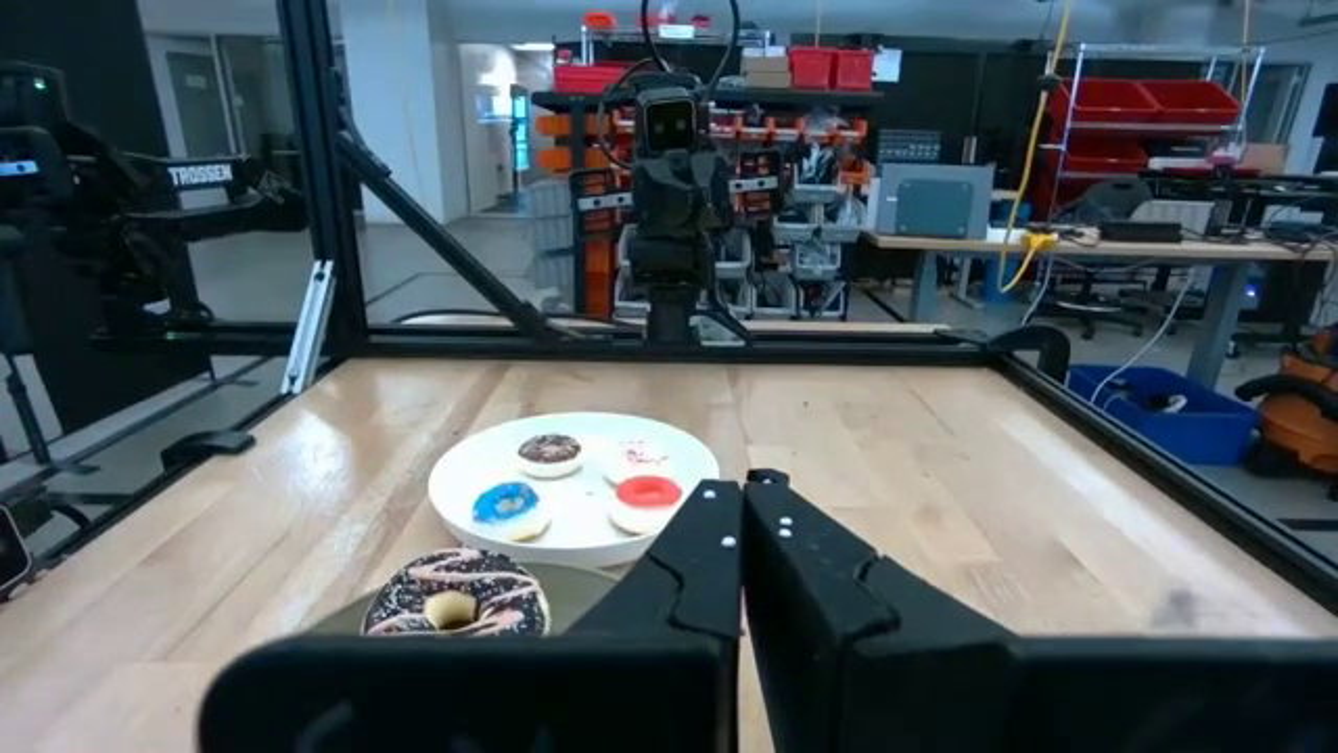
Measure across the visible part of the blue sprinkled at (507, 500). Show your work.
Actual span ≈ 4.0 cm
Opposite edges: (473, 516), (532, 490)
Apparent span = √((532 - 473)² + (516 - 490)²) = 64 px
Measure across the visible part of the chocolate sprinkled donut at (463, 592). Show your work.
Actual span ≈ 7.3 cm
Opposite edges: (381, 591), (540, 591)
Apparent span = 540 - 381 = 159 px
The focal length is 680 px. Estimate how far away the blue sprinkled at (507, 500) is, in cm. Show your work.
Distance from the camera = focal length · actual span / apparent span = 680 · 4.0 / 64 = 42.5 cm
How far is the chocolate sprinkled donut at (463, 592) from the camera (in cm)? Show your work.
Distance from the camera = focal length · actual span / apparent span = 680 · 7.3 / 159 = 31.2 cm
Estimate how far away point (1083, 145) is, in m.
3.260
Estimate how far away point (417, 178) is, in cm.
447.3
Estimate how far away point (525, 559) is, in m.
0.378
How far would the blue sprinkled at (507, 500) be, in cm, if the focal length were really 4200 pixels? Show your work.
Distance from the camera = focal length · actual span / apparent span = 4200 · 4.0 / 64 = 262.5 cm
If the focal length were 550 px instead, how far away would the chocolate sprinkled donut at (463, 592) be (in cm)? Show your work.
Distance from the camera = focal length · actual span / apparent span = 550 · 7.3 / 159 = 25.3 cm
